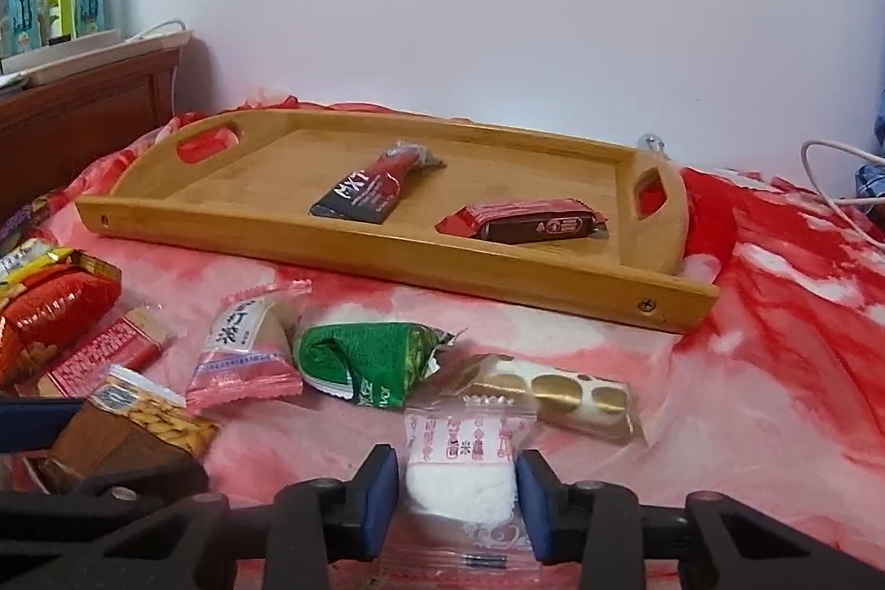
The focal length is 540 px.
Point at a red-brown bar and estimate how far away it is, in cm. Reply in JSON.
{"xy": [526, 222], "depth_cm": 27.0}
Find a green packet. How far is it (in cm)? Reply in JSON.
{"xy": [375, 359], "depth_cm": 18.2}
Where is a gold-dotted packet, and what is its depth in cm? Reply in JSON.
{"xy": [563, 394], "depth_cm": 17.9}
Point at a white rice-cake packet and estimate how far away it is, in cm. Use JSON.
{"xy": [462, 483], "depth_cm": 13.0}
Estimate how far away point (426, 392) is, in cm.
18.5
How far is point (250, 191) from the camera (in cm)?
33.1
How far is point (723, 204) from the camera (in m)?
0.366
